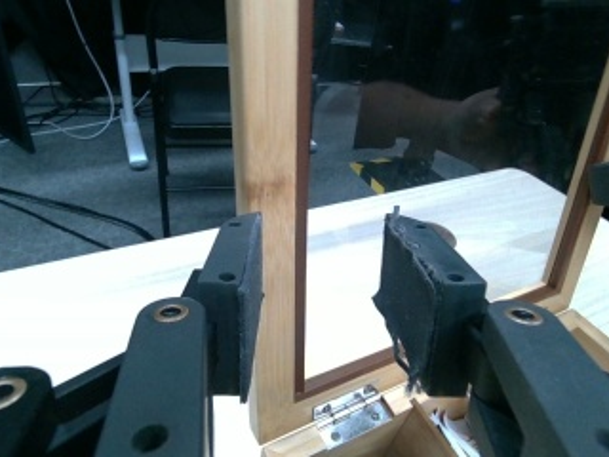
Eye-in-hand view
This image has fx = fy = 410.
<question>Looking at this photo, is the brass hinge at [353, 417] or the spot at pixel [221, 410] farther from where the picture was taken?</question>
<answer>spot at pixel [221, 410]</answer>
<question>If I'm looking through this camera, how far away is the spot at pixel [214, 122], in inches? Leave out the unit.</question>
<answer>43.3</answer>
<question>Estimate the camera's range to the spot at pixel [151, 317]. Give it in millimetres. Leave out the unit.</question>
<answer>68</answer>
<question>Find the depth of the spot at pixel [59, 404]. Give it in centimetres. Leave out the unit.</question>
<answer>6.0</answer>
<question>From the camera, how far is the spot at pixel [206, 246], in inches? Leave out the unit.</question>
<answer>15.3</answer>
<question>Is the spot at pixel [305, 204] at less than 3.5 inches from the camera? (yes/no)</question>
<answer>No.</answer>
